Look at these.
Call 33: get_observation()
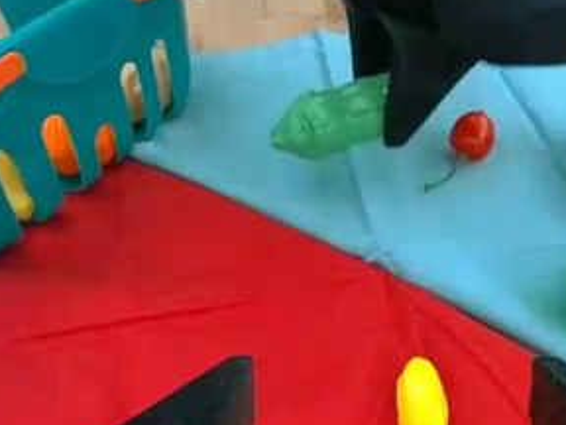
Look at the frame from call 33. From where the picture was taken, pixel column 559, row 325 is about 9.7 inches away.
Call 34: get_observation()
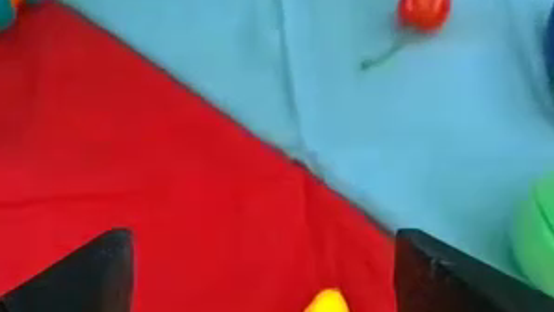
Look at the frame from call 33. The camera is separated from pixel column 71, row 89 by 12.0 inches.
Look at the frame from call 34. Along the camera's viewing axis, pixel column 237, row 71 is 11.0 inches out.
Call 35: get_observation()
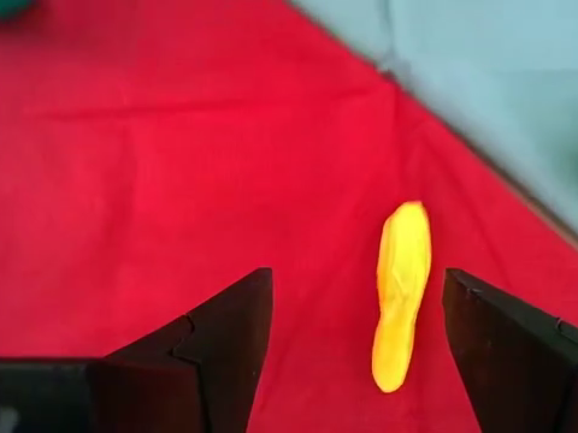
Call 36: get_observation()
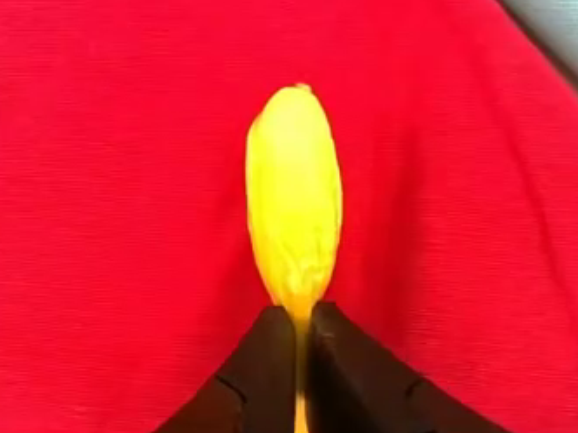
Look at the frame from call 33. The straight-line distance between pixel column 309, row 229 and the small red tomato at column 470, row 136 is 4.0 inches.
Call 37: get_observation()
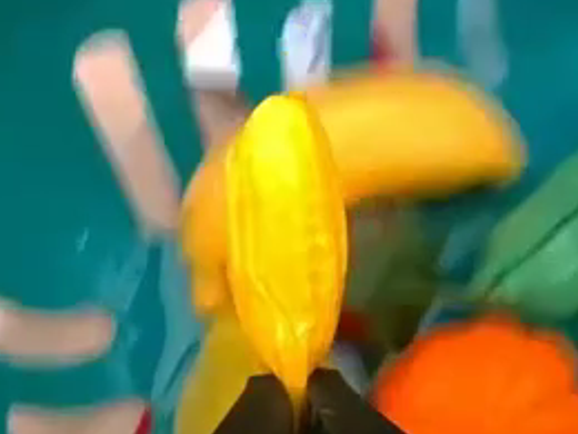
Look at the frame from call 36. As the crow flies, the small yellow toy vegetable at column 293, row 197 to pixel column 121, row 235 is 1.3 inches.
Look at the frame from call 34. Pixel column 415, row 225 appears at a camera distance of 9.4 inches.
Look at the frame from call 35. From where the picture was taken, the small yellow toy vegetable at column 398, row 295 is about 5.1 inches away.
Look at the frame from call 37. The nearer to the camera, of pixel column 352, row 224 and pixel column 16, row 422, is pixel column 16, row 422.
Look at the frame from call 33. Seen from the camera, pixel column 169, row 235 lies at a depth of 12.5 inches.
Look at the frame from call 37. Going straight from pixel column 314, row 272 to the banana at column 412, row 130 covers 3.5 inches.
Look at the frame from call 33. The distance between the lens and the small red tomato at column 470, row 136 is 13.2 inches.
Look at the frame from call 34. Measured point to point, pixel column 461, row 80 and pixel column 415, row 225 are 3.2 inches apart.
